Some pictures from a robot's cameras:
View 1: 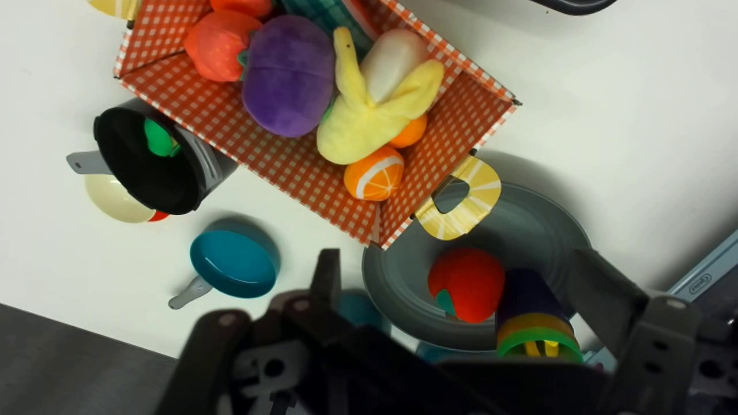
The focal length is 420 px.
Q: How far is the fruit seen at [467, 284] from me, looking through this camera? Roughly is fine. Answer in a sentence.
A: Relative to the camera, the fruit seen at [467, 284] sits at a depth of 17 inches.
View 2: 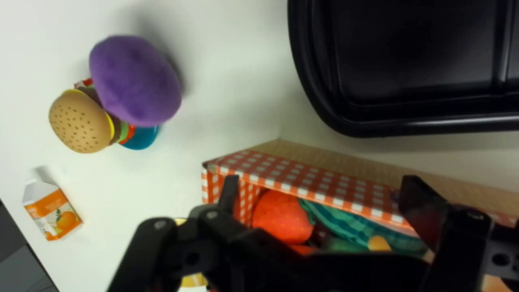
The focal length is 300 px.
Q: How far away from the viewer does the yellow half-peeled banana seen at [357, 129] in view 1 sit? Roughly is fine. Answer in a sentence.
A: The yellow half-peeled banana seen at [357, 129] in view 1 appears at a camera distance of 13 inches.
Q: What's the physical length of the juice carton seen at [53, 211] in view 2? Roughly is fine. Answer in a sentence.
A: Physically, the juice carton seen at [53, 211] in view 2 is about 4 inches in length.
